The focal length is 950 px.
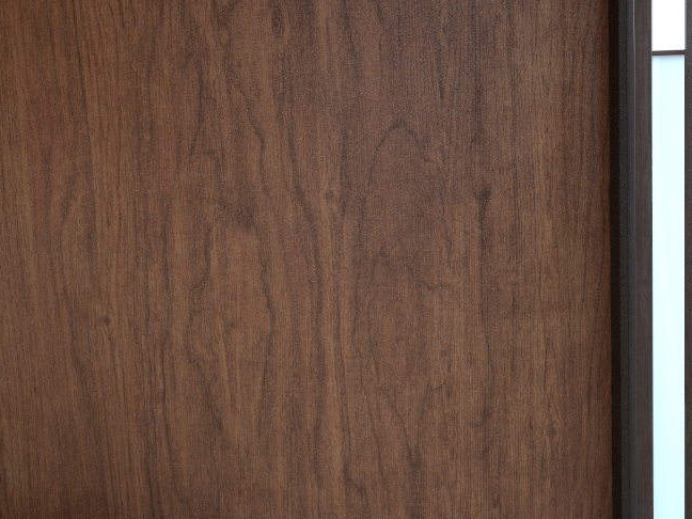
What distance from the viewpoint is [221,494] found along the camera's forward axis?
2.04 m

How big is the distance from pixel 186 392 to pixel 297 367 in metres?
0.24

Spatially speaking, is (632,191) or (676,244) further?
(632,191)

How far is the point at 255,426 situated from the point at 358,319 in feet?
1.04

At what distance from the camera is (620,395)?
2.14 metres

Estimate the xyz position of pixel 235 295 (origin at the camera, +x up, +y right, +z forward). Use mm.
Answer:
(-75, -233, 1989)

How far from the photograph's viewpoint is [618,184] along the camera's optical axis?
207 cm

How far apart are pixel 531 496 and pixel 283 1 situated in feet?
4.00

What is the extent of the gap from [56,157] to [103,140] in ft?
0.33

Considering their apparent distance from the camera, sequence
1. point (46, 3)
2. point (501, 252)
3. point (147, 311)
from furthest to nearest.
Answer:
point (501, 252) > point (147, 311) > point (46, 3)

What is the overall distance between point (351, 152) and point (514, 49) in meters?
0.41

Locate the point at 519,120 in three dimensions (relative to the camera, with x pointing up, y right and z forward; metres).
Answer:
(0.30, 0.37, 2.05)

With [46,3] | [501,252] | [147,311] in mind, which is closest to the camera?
[46,3]

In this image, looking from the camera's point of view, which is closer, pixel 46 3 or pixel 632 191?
pixel 46 3

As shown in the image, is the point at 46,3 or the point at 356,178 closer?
the point at 46,3

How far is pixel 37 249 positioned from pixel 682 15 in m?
1.34

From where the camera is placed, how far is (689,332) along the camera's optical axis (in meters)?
1.87

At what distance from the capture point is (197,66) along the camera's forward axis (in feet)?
6.26

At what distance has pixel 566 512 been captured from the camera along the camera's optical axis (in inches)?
86.7

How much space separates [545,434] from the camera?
216 centimetres

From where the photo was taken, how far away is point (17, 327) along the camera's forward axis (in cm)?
191

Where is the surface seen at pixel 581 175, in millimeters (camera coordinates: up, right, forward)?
(184, 514, 2098)

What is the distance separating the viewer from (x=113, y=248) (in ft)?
6.32
